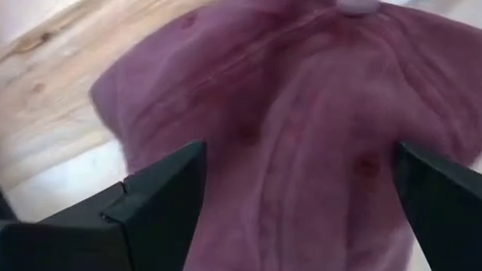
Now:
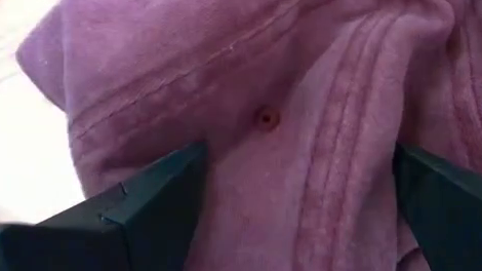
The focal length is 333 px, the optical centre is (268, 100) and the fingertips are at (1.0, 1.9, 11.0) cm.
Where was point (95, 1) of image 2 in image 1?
[138, 60]
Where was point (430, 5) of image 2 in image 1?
[372, 44]
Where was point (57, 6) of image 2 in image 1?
[115, 65]
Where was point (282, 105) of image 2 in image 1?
[259, 124]
